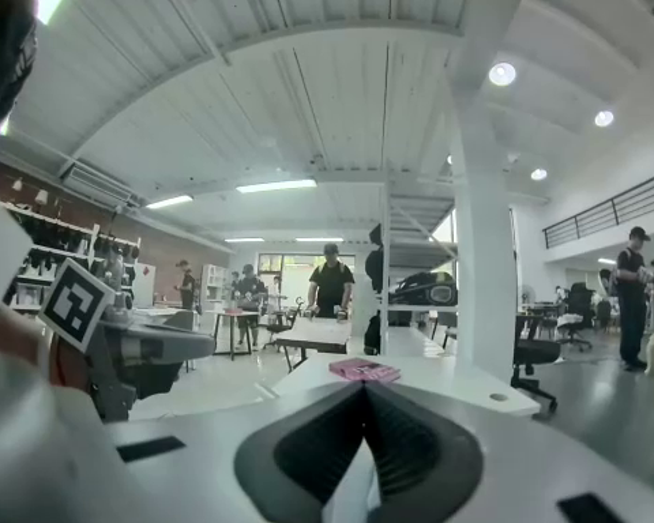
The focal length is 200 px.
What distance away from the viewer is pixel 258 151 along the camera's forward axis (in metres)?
2.66

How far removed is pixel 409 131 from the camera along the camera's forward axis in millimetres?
1994

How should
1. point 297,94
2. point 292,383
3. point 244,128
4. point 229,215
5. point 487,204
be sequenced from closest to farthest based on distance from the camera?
point 292,383 → point 487,204 → point 297,94 → point 244,128 → point 229,215

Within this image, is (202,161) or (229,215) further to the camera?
(229,215)

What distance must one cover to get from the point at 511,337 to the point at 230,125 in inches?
126.55

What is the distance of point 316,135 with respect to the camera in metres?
2.29

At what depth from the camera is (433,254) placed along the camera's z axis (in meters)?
1.45

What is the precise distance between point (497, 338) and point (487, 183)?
0.85 metres

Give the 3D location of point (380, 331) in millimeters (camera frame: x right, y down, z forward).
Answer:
(322, 432, 1183)

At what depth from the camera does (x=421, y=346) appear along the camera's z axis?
1694 millimetres

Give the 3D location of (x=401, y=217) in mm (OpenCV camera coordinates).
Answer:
(694, -434, 1857)

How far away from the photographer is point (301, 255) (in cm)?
463.2

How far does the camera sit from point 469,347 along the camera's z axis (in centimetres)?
81.0

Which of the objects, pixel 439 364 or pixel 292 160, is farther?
pixel 292 160

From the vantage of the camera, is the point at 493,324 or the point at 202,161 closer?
the point at 493,324

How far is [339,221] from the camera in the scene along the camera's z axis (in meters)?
4.62

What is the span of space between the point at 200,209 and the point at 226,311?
2.71 m

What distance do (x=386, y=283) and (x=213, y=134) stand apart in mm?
2741

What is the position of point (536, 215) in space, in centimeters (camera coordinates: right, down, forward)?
(653.7, -167.7, 447.2)

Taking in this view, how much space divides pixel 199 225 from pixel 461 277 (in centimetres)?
599.1

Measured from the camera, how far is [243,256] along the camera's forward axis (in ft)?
16.53

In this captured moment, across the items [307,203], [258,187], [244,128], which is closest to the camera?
[244,128]

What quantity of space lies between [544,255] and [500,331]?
6755mm
